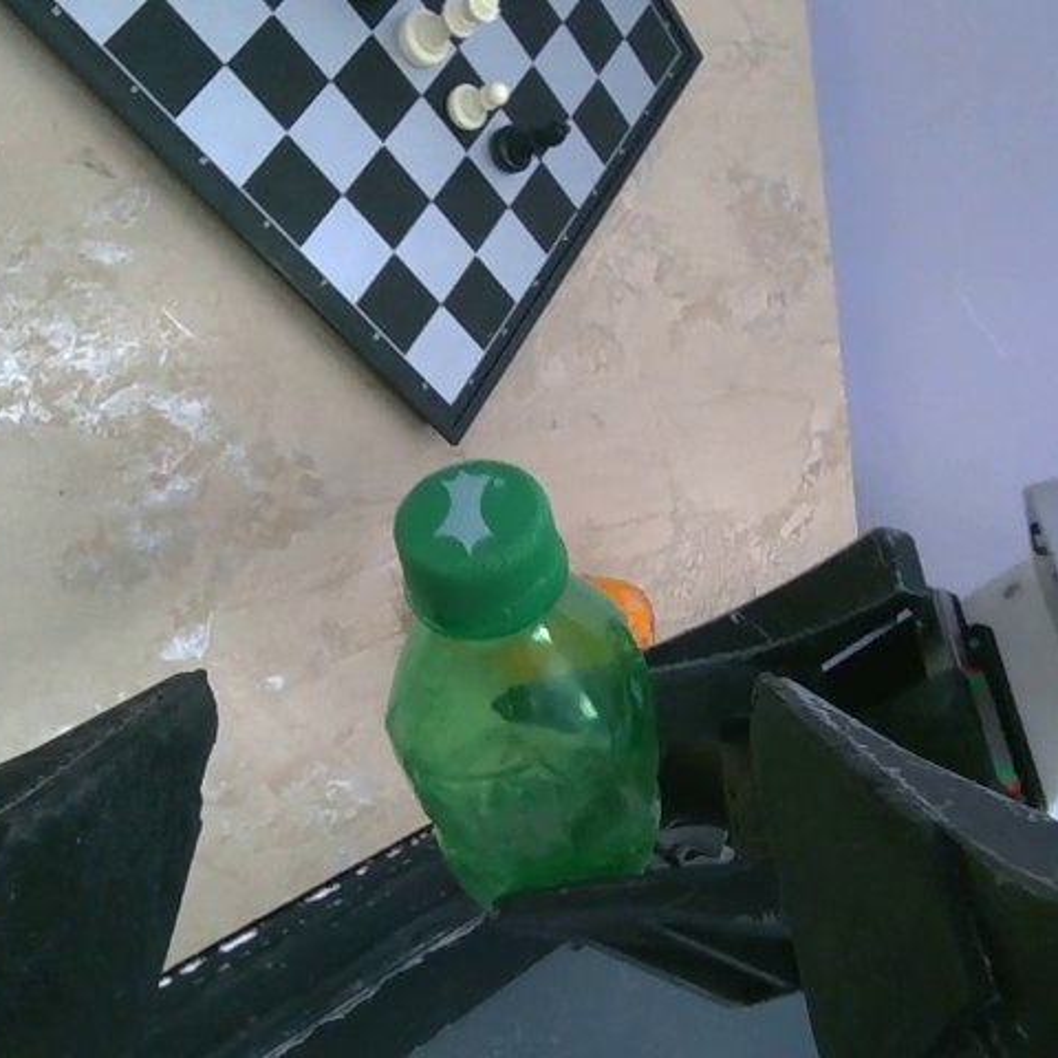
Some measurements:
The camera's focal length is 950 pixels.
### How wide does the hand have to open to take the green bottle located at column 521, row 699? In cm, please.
approx. 5.7 centimeters

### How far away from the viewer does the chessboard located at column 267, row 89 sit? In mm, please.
approx. 408 millimeters

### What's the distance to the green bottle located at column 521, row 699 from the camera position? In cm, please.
approx. 19.7 centimeters

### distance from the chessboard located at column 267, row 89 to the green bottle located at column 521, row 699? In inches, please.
approx. 13.0 inches

